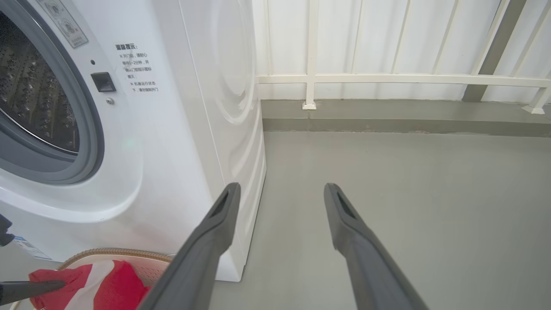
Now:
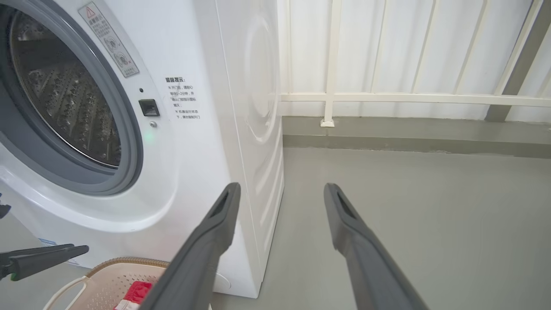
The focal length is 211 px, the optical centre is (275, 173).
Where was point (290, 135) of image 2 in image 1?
[271, 119]
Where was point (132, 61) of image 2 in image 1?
[79, 29]
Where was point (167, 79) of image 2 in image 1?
[117, 46]
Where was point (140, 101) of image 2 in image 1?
[93, 75]
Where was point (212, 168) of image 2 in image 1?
[179, 148]
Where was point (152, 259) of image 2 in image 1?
[127, 249]
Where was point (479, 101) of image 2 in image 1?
[457, 81]
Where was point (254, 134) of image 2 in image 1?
[227, 114]
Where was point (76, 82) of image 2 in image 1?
[34, 63]
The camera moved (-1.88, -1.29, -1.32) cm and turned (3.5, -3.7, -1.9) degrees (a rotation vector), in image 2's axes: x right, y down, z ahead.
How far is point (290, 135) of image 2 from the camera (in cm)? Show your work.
Match in image 1: (271, 119)
Lens distortion: small
Without the rotation = (271, 119) rotated by (-3.5, 3.7, 1.9) degrees = (286, 133)
Shift in x = 286 - 290 = -4 px, too small to triangulate
Estimated depth ≈ 116.2 cm
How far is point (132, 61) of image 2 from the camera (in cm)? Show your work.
Match in image 1: (79, 29)
Lens distortion: too large to triangulate
Estimated depth ≈ 24.9 cm
